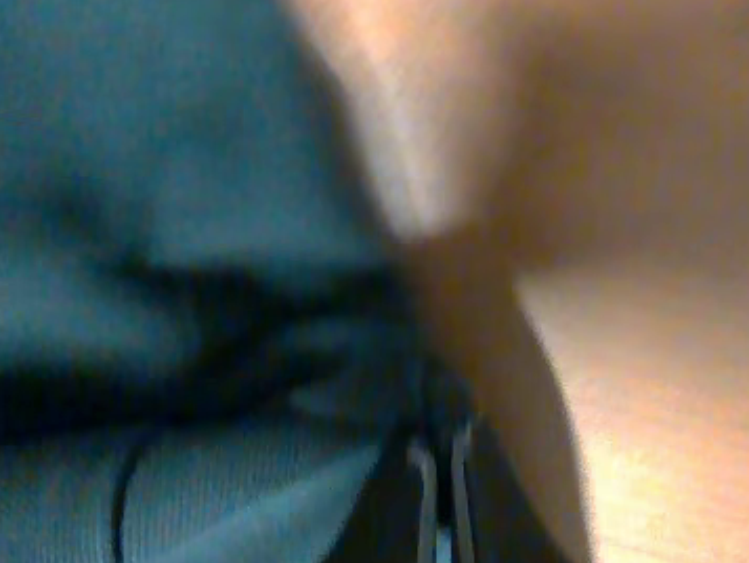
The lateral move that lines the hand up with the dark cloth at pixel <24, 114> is 0.073m left.
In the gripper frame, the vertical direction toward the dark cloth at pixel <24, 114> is up.
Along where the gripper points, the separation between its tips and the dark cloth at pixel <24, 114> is 0.043m.
